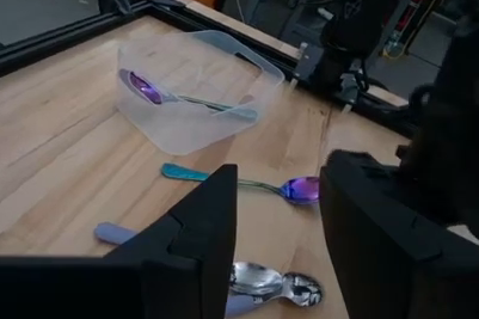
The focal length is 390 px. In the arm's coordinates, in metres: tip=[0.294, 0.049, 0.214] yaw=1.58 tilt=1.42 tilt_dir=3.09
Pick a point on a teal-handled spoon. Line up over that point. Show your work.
Teal-handled spoon: pixel (246, 182)
Going straight down, the gripper lands: below the image
Offset right in the image ≈ 0.064 m
Offset up in the image ≈ 0.272 m
Image right, in the arm's axes = (cos(yaw), sin(yaw)) = (cos(1.58), sin(1.58)) = (-0.009, 1.000)
Image up, in the arm's axes = (-sin(yaw), cos(yaw)) = (-1.000, -0.009)
Move = offset right * image right + offset up * image up = 0.064 * (-0.009, 1.000) + 0.272 * (-1.000, -0.009) = (-0.273, 0.062) m
Goal = tip + move = (0.294, 0.049) + (-0.273, 0.062) = (0.021, 0.111) m
Length of the move = sqrt((-0.273)^2 + 0.062^2) = 0.280 m
Lined up already (within 0.02 m)? 0.280 >= 0.02, so no
